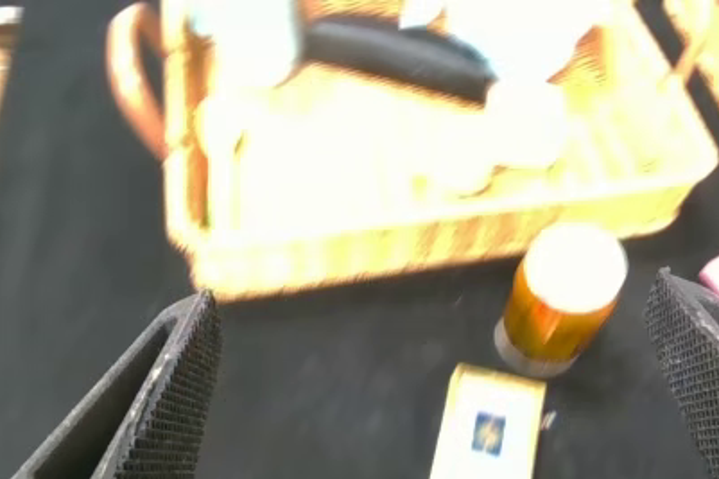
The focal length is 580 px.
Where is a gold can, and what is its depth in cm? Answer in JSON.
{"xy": [574, 266], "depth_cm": 35.8}
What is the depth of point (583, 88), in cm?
54.1
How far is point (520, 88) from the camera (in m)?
0.51
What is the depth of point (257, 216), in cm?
47.7
